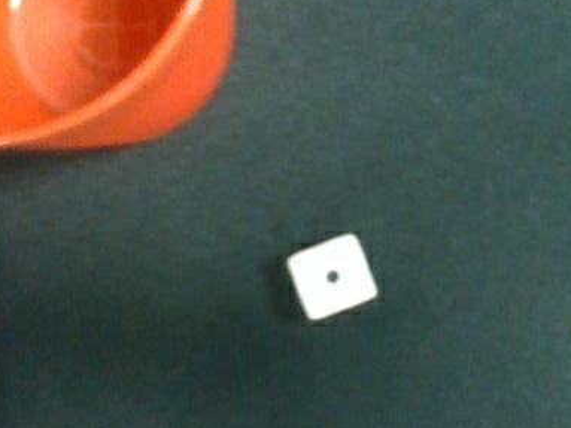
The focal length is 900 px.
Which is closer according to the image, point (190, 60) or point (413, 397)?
point (190, 60)

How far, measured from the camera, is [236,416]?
0.727 ft

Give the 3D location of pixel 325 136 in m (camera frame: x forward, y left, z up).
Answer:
(0.222, -0.010, 0.019)

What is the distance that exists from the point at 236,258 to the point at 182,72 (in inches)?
2.80

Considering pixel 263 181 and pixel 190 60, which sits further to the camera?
pixel 263 181

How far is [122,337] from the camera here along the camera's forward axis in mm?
225

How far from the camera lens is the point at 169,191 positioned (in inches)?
8.87

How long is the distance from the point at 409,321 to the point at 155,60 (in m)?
0.11

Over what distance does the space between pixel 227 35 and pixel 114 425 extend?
0.10m

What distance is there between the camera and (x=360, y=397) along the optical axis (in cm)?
21.9

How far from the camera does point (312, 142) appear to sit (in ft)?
0.73

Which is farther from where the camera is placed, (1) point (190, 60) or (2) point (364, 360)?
(2) point (364, 360)

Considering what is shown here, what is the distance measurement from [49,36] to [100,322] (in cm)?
7.0

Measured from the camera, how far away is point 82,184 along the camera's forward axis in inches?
8.94

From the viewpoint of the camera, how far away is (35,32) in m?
0.23

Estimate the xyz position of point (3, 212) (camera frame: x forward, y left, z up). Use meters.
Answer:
(0.228, 0.068, 0.000)

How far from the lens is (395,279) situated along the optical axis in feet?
0.72

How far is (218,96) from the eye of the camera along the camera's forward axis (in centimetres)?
22.5

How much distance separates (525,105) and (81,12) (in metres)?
0.11

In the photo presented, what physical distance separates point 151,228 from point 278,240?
0.102 ft

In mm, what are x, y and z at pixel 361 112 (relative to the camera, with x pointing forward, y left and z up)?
(222, -19, 25)
